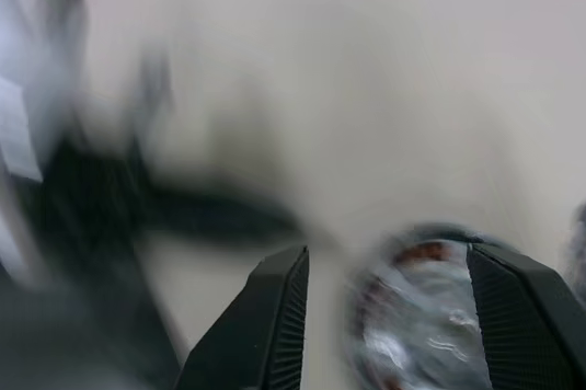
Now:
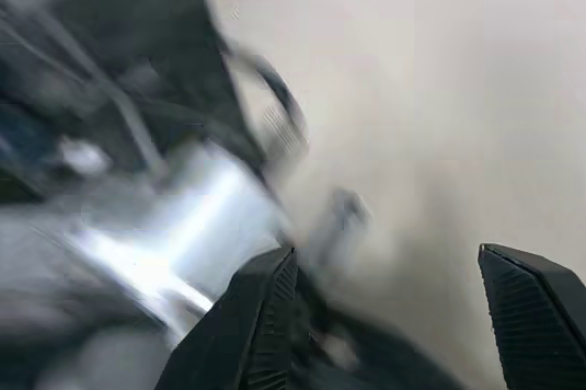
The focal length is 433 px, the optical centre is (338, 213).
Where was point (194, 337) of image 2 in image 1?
on the gripper
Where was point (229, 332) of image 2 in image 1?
on the gripper
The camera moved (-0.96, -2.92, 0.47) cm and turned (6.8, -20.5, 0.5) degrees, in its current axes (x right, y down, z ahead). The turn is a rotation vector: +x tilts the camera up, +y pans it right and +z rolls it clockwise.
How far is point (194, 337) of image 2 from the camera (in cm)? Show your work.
Same point in image 1: it moves with the camera, so can't triangulate
Estimated depth ≈ 6.6 cm
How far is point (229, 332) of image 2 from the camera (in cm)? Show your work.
Same point in image 1: it moves with the camera, so can't triangulate
Estimated depth ≈ 6.7 cm
